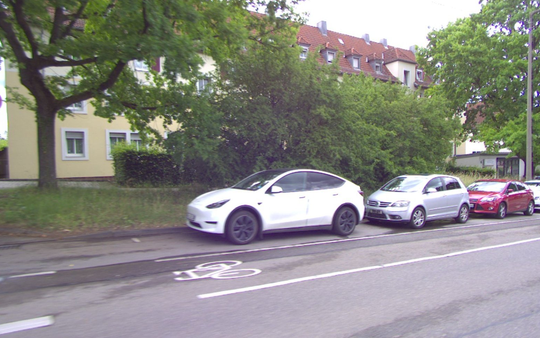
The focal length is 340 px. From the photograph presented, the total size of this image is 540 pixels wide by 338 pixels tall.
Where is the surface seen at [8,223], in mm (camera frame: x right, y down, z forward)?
(-5916, 1186, 7565)

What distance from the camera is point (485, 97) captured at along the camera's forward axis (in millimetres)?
29300

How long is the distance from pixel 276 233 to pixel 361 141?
5575 mm

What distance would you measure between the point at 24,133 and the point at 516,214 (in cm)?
2513

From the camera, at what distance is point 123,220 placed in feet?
28.0

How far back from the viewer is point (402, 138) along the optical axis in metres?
15.6

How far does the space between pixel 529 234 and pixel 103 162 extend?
21942mm

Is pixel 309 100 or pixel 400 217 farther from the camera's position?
pixel 309 100

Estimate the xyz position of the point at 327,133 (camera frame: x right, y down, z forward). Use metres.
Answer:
(2.03, -1.23, 12.33)

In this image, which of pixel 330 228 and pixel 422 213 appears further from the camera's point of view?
pixel 422 213

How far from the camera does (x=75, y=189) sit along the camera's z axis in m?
12.0

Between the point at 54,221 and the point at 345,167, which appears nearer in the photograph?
the point at 54,221

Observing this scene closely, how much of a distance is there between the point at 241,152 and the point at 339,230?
5.53 meters

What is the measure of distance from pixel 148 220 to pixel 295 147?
19.9ft

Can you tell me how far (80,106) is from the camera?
21.2 metres

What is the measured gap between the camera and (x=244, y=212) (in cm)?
725

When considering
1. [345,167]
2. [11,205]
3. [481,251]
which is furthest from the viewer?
[345,167]

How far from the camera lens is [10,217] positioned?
25.4ft

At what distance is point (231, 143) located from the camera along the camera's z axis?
42.4ft

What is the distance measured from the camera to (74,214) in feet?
27.9

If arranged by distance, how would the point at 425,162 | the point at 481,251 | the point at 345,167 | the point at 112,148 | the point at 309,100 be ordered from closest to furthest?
1. the point at 481,251
2. the point at 309,100
3. the point at 345,167
4. the point at 425,162
5. the point at 112,148

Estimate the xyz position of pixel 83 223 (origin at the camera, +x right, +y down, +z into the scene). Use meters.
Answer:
(-4.43, 1.24, 7.99)

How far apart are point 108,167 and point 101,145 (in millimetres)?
1426
